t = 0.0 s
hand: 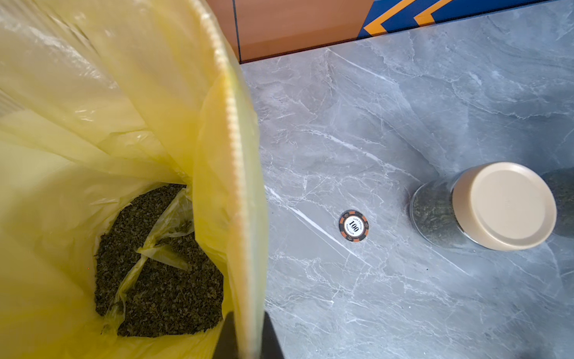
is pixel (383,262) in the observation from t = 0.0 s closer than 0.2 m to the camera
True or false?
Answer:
false
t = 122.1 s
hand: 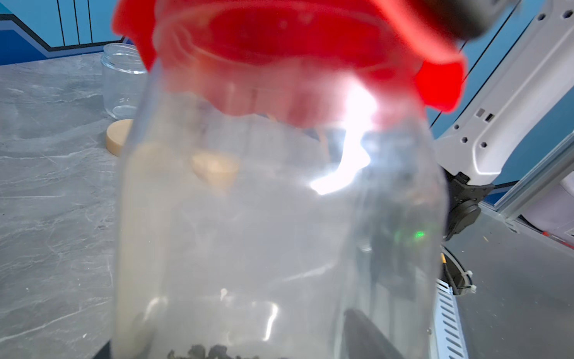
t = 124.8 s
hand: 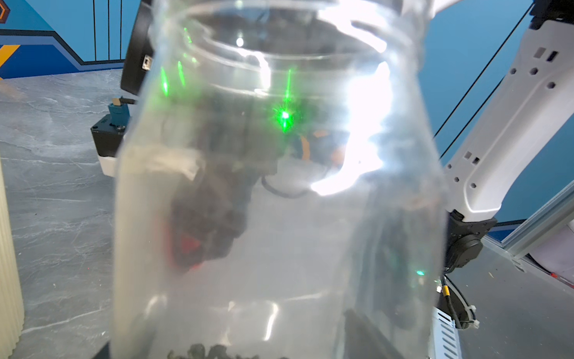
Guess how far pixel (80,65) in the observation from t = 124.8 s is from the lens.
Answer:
Pixel (80,65) in the observation from t = 124.8 s is at a depth of 0.553 m.
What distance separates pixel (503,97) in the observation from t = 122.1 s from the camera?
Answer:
Pixel (503,97) in the observation from t = 122.1 s has a depth from the camera of 0.301 m.
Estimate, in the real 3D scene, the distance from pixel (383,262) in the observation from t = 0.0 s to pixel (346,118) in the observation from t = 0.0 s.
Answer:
In the real scene, pixel (383,262) in the observation from t = 0.0 s and pixel (346,118) in the observation from t = 0.0 s are separated by 0.200 m, point to point.
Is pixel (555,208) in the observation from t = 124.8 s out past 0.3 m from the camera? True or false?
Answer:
true
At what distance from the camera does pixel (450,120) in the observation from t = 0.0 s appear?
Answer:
In camera coordinates, pixel (450,120) in the observation from t = 0.0 s has a depth of 0.432 m.
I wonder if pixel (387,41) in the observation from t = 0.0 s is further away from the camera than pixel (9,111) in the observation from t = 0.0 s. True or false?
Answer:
true
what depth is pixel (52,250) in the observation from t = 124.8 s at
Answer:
The distance from the camera to pixel (52,250) in the observation from t = 124.8 s is 0.245 m.
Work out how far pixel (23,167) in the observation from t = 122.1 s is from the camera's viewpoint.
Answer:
The distance from the camera to pixel (23,167) in the observation from t = 122.1 s comes out to 0.286 m.
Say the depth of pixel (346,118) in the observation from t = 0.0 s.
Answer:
Seen from the camera, pixel (346,118) in the observation from t = 0.0 s lies at a depth of 0.417 m.
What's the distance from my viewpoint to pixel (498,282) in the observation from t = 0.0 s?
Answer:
Relative to the camera, pixel (498,282) in the observation from t = 0.0 s sits at a depth of 0.392 m.
